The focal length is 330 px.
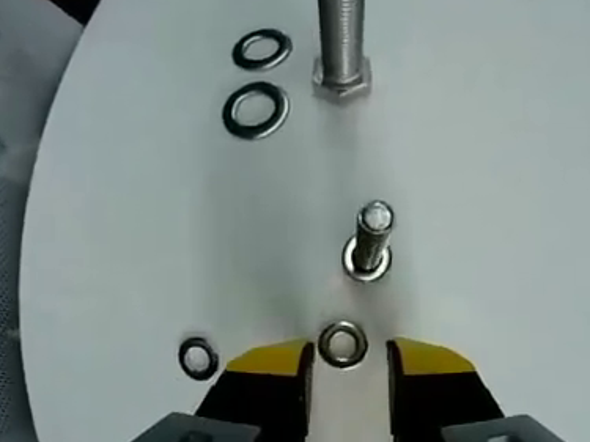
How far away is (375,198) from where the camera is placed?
14.3cm

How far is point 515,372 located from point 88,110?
0.290 meters

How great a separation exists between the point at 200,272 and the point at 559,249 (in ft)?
0.554

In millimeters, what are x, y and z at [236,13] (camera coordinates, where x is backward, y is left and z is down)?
(-198, 45, -144)

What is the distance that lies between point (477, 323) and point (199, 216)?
0.133 metres

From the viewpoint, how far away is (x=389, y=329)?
126mm

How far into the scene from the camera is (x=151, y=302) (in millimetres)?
144

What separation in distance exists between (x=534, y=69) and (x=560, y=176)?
77 millimetres

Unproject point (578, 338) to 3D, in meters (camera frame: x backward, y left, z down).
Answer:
(-0.106, -0.129, 0.060)

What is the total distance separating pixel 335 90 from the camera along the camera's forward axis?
0.505 feet

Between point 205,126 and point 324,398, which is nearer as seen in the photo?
point 324,398

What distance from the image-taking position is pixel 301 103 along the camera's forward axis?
16.4cm

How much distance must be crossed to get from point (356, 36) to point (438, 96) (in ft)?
0.195

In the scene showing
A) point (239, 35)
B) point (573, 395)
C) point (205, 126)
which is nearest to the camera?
point (573, 395)

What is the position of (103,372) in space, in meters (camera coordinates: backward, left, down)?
(-0.137, 0.100, 0.078)

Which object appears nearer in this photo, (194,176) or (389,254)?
(389,254)

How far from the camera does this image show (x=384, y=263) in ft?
0.429

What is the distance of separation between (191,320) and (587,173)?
216 mm

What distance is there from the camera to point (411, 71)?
0.162 m

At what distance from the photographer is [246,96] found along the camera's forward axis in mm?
171

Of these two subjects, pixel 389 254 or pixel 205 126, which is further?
pixel 205 126

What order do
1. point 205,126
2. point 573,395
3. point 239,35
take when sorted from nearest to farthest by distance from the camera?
point 573,395 → point 205,126 → point 239,35

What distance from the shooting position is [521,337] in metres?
0.114
